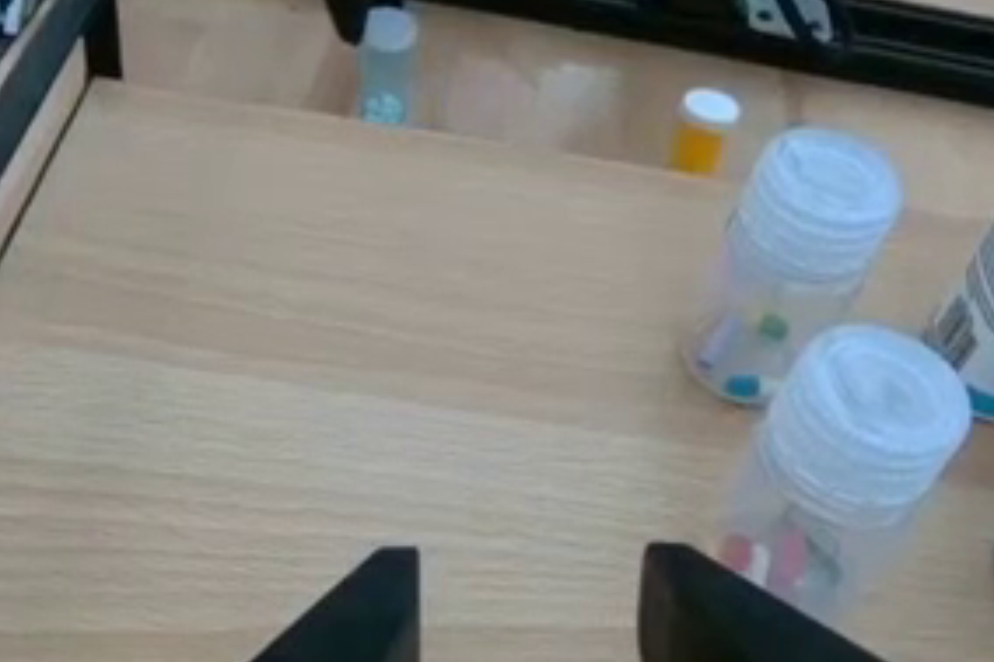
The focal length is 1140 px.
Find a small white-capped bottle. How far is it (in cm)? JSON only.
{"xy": [820, 201], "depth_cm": 23.9}
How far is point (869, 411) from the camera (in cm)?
19.8
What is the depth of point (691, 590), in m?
0.093
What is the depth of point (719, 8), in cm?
64.3
